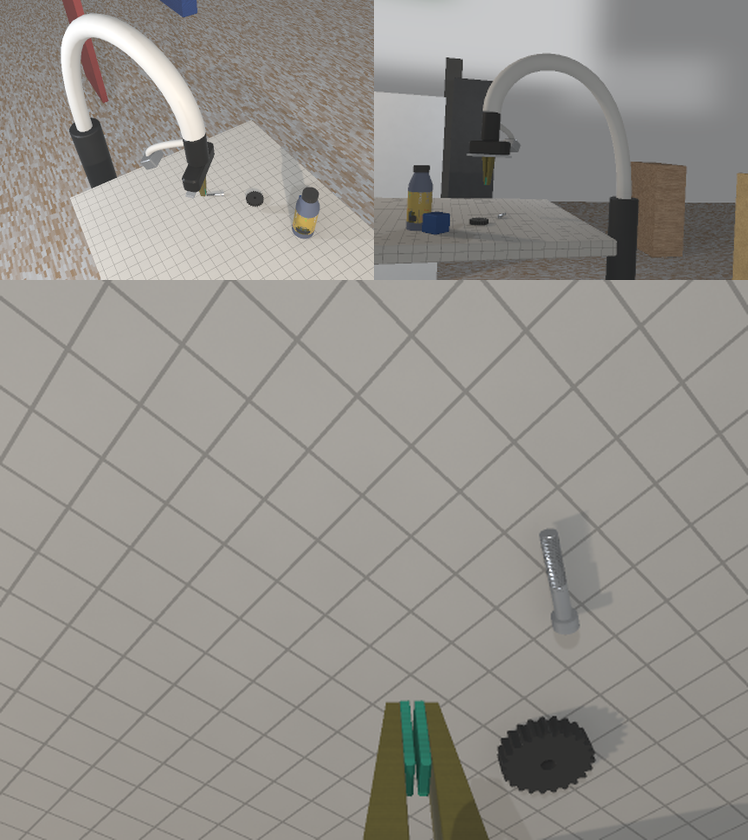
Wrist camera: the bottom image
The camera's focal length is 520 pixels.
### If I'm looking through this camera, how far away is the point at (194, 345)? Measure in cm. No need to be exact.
approx. 14 cm

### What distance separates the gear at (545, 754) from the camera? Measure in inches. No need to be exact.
approx. 9 in

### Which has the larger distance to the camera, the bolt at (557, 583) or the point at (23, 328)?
the bolt at (557, 583)

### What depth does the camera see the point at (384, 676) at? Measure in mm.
approx. 206 mm

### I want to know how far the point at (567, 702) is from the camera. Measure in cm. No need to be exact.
approx. 22 cm

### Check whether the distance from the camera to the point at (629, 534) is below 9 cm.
no

